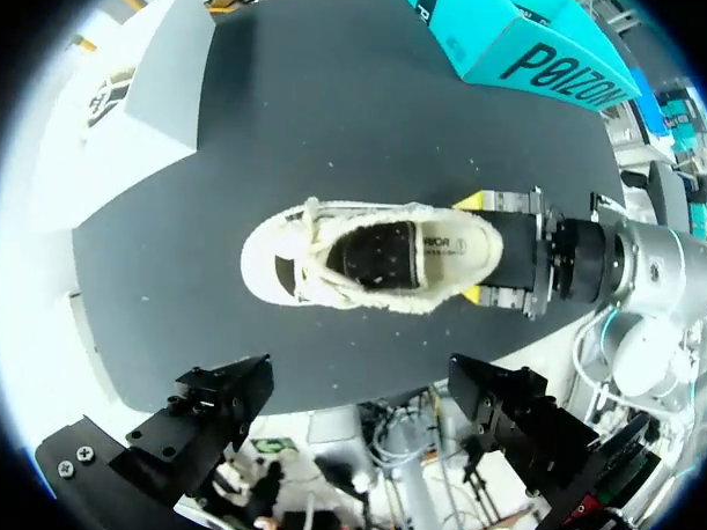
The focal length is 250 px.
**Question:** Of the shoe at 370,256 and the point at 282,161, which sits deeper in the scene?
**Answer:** The point at 282,161

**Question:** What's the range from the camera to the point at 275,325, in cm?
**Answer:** 26.9 centimetres

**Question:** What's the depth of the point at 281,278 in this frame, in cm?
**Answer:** 20.7 centimetres

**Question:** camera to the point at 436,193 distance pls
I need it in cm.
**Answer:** 26.0 centimetres

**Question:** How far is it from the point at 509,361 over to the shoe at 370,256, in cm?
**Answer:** 135.6 centimetres

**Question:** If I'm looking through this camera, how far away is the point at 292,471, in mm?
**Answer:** 1092 millimetres

